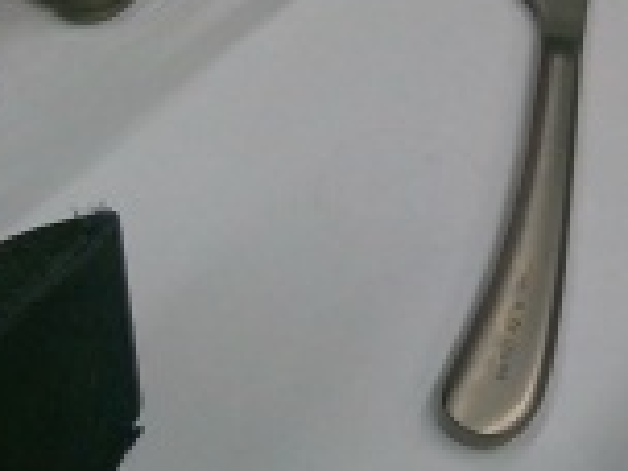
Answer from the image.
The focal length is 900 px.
point column 311, row 299 further than 10 cm from cam
[a] No
[b] Yes
[b]

Between point column 311, row 299 and point column 423, row 142, what's the distance?
[a] 8.8 cm
[b] 5.0 cm
[c] 2.8 cm
[b]

Is point column 423, row 142 or is point column 117, row 423 the farther one from the camera?
[a] point column 117, row 423
[b] point column 423, row 142
[b]

Would point column 208, row 316 be farther from the viewpoint than point column 134, row 59?
[a] Yes
[b] No
[b]

